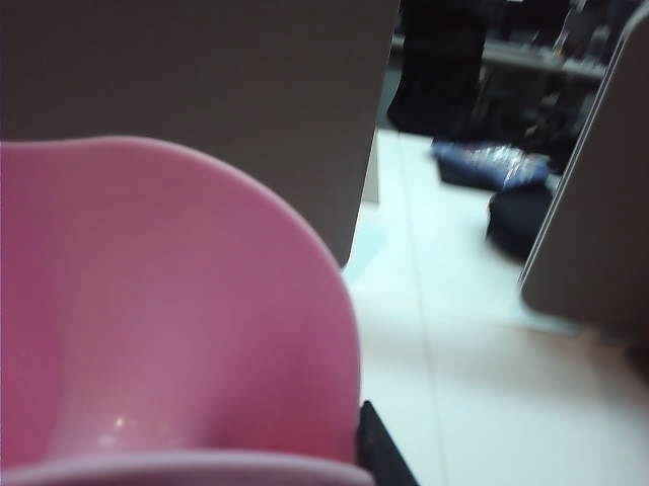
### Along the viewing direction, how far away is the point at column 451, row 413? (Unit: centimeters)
approx. 42.4 centimeters

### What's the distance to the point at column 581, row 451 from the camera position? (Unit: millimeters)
approx. 409 millimeters

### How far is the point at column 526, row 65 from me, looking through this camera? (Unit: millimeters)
approx. 2957 millimeters

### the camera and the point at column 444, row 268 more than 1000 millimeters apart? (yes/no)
no

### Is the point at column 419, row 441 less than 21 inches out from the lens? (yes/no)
yes

